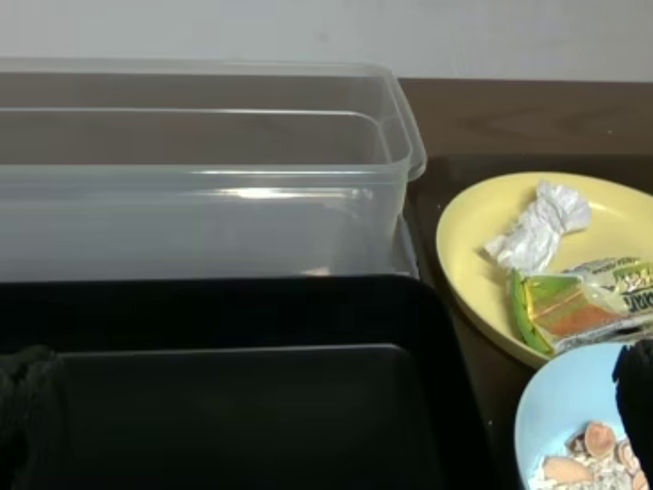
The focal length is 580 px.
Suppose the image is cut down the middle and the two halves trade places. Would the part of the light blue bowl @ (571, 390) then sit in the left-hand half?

Yes.

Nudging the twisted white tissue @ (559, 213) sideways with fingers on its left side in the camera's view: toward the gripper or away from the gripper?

Away from the gripper.

